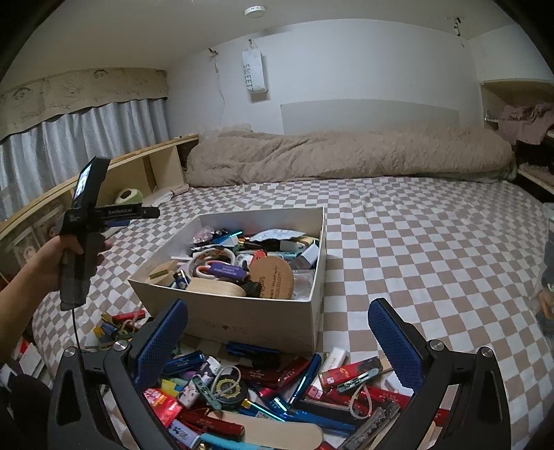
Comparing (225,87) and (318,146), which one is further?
(225,87)

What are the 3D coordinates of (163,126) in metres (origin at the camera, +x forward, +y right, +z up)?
(1.270, -0.866, 0.832)

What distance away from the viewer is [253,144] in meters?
1.071

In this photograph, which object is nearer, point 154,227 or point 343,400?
point 343,400

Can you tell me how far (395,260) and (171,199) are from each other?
3.414ft

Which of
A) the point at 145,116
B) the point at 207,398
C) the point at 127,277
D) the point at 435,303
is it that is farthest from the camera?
the point at 145,116

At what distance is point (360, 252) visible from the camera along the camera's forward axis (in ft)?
1.501

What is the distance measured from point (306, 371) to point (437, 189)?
0.852 meters

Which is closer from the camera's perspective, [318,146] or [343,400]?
[343,400]

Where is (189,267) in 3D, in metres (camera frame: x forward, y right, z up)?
(0.345, -0.156, -0.050)

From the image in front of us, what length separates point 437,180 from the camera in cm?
76.6

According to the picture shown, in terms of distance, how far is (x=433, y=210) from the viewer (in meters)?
0.550

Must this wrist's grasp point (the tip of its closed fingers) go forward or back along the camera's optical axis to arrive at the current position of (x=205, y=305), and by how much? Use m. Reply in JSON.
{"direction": "forward", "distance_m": 0.124}

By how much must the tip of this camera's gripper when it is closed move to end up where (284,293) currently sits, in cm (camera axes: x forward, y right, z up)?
(12.1, 0.5, -3.0)

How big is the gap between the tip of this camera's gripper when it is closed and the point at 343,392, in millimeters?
166

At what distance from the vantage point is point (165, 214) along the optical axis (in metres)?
0.840

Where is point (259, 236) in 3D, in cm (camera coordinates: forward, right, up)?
(42.3, -3.9, 0.4)

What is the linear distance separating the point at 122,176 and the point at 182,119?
2.137 feet

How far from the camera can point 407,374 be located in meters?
0.063

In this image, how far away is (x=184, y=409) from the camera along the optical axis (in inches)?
7.07

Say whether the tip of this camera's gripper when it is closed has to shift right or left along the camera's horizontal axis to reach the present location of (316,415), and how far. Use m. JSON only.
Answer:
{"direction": "right", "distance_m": 0.040}

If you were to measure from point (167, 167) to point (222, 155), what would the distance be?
39.0 centimetres

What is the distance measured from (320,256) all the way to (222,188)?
90.0 cm

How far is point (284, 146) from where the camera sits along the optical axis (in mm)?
1057

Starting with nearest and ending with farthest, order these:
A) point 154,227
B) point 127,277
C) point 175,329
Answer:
point 175,329, point 127,277, point 154,227

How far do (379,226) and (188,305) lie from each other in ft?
1.633

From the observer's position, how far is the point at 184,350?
0.289 meters
